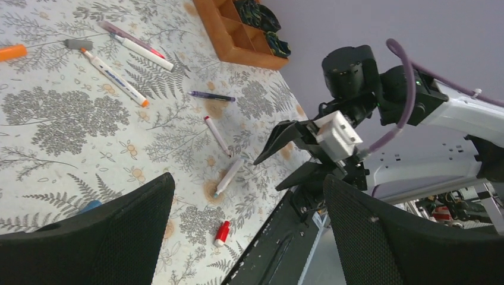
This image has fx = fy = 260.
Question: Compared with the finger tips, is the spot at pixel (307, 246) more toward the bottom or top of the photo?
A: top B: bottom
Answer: B

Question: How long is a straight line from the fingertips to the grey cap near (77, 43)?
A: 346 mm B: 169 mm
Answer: A

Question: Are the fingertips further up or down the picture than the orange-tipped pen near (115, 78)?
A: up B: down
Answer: B

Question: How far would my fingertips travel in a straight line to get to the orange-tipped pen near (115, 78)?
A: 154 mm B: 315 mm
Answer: B

